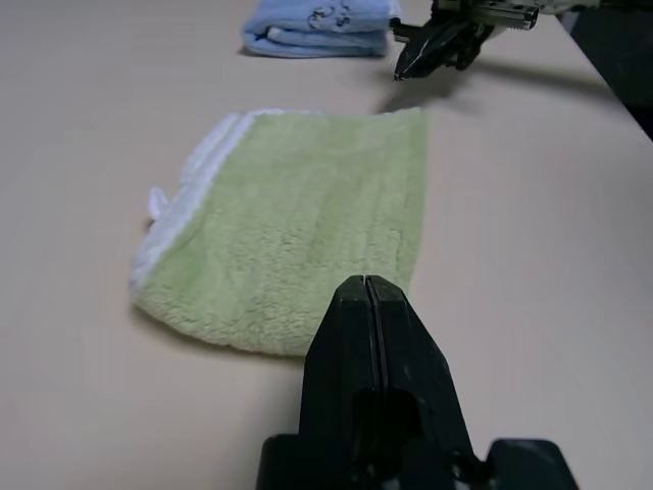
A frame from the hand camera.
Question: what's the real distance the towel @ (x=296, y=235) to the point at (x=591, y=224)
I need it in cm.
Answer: Approximately 18.5cm

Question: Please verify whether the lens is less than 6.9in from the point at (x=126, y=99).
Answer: No

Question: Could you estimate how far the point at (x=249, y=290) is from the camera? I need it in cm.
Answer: Approximately 17.6cm

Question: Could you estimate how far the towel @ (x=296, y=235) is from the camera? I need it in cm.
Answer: Approximately 19.3cm

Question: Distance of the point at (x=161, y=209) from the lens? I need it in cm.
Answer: Approximately 22.2cm

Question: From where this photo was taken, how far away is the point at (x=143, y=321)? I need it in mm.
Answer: Approximately 178mm

